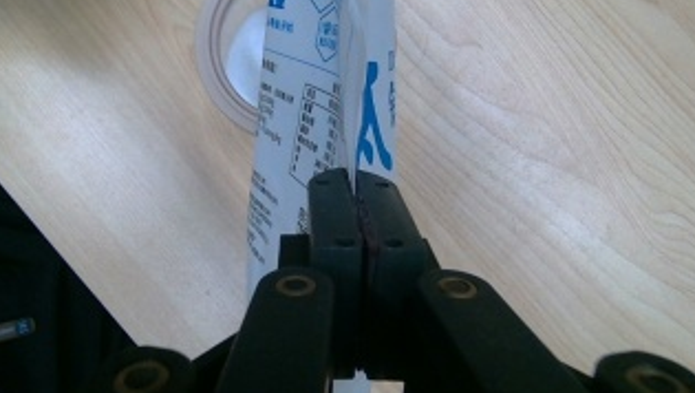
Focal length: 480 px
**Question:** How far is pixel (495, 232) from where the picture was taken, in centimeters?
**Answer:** 29.0

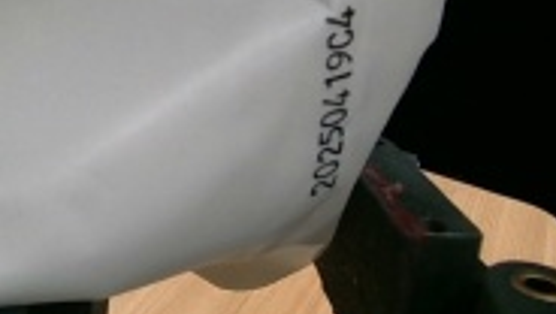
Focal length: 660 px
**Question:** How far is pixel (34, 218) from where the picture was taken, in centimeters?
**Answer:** 6.0

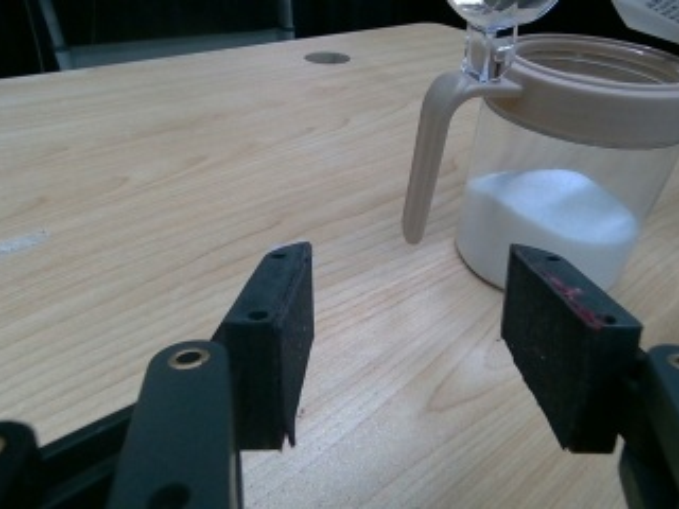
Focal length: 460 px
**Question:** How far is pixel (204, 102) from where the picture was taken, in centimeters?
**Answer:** 37.9

